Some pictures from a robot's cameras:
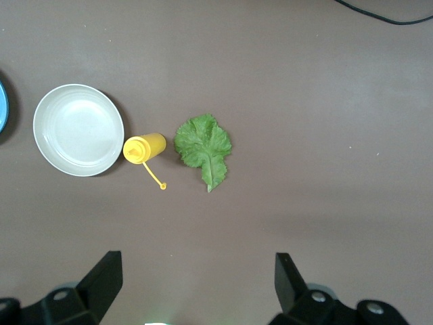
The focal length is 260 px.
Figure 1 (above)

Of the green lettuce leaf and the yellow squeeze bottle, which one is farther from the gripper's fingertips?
the green lettuce leaf
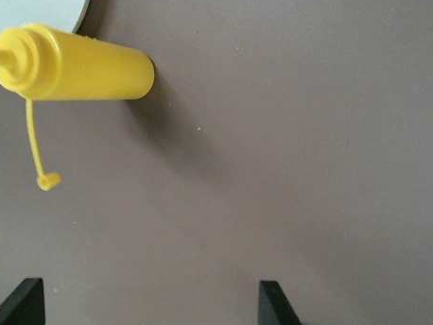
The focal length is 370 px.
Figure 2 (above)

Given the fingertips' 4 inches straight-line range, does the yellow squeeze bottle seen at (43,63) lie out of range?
yes
